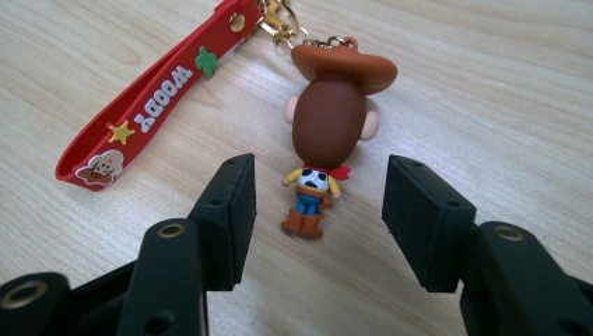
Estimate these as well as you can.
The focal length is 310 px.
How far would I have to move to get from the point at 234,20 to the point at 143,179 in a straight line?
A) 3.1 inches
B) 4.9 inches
A
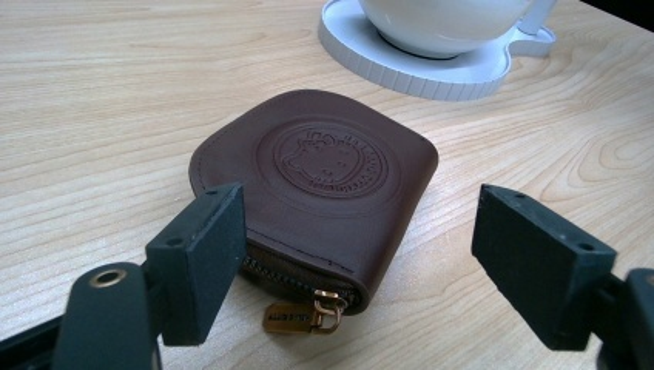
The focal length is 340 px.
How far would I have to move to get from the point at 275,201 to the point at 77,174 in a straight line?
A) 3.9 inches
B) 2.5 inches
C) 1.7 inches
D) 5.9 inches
A
